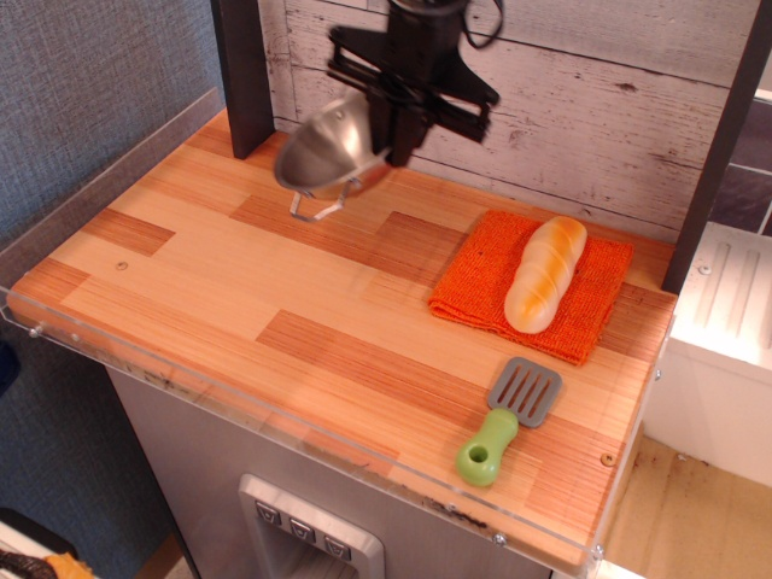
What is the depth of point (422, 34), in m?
0.368
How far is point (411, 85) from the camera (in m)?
0.393
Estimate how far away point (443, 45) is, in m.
0.385
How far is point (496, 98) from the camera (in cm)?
39.2
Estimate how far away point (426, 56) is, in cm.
37.7
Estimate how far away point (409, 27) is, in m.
0.369
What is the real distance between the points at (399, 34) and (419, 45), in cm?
1.1
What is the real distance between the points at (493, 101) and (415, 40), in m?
0.053
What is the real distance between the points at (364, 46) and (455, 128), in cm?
6.7
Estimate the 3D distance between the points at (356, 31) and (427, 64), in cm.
5.4
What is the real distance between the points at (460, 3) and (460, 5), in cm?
0.2
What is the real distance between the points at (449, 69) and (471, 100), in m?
0.026
